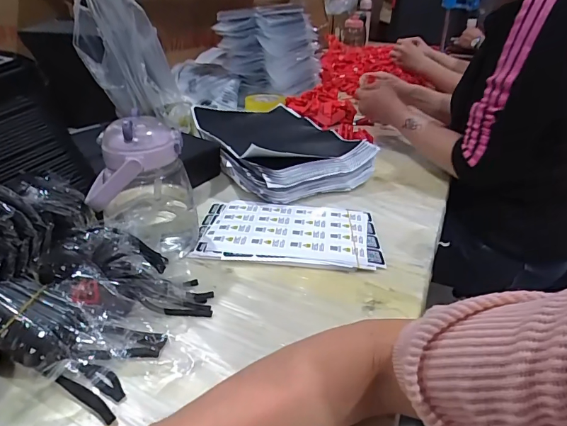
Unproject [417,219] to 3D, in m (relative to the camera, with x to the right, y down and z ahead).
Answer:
(0.207, 0.010, 0.629)

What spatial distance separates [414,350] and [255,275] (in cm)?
25.9

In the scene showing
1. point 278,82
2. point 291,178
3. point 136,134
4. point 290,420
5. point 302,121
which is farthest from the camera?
point 278,82

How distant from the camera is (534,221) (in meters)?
0.673

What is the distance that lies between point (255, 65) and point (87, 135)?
1.667 ft

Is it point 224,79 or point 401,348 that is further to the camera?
point 224,79

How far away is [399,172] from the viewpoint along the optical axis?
76.7 cm

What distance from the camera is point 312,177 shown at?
669 millimetres

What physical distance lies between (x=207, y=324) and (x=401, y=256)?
270 millimetres

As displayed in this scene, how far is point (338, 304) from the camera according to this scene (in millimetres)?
467

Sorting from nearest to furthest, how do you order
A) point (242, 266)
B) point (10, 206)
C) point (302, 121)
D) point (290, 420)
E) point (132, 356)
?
point (290, 420)
point (10, 206)
point (132, 356)
point (242, 266)
point (302, 121)

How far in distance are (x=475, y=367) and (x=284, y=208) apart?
1.349 feet

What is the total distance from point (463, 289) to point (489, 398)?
2.508ft

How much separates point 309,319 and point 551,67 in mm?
521

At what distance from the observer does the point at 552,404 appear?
0.216 metres

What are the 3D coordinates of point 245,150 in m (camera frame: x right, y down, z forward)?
(-0.061, -0.100, 0.646)

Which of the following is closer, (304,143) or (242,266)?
(242,266)

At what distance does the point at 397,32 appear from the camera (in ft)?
8.041

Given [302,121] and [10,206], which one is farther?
[302,121]

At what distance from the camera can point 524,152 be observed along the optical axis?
2.257 ft

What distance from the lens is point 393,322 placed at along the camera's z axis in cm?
35.1

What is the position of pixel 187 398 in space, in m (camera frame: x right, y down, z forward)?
(-0.084, 0.162, 0.358)

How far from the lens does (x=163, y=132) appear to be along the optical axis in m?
0.479
